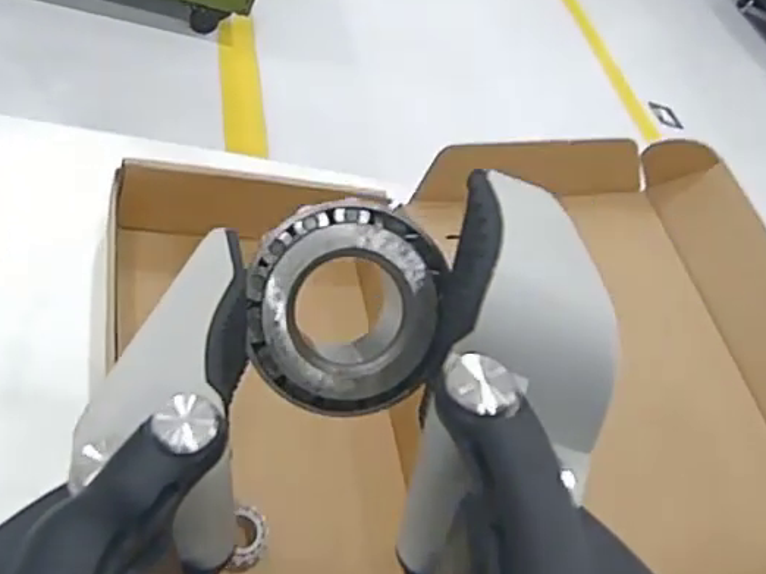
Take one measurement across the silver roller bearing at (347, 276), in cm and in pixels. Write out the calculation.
Real size ≈ 3.8 cm
Edge pixels: (328, 413), (358, 199)
Size in pixels = sqrt((358 - 328)^2 + (413 - 199)^2) = 216 px
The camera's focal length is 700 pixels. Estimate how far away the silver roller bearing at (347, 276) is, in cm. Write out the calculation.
Depth = focal length * real size / size in pixels = 700 * 3.8 / 216 = 12.3 cm
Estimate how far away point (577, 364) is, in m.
0.092
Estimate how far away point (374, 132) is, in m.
1.621
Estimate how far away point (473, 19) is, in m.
2.133
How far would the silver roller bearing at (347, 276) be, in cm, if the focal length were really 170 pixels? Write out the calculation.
Depth = focal length * real size / size in pixels = 170 * 3.8 / 216 = 3.0 cm
